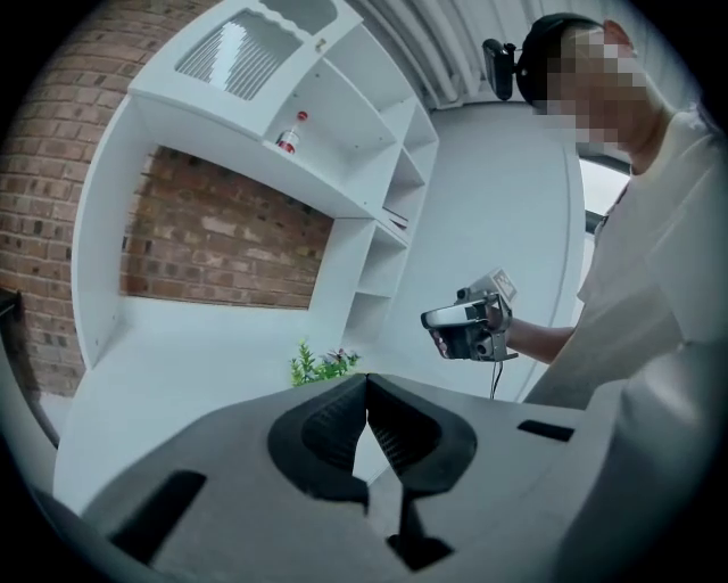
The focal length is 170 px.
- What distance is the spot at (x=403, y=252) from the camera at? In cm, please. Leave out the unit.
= 79.1
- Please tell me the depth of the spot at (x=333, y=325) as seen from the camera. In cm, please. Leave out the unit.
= 63.2
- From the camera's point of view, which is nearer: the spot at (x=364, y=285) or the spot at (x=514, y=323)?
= spot at (x=514, y=323)
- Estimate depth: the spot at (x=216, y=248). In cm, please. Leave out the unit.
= 47.0
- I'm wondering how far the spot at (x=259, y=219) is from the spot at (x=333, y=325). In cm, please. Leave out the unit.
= 48.7
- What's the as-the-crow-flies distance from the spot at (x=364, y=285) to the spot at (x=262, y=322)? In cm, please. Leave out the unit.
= 52.5
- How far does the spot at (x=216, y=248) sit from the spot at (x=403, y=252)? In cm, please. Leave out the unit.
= 75.9
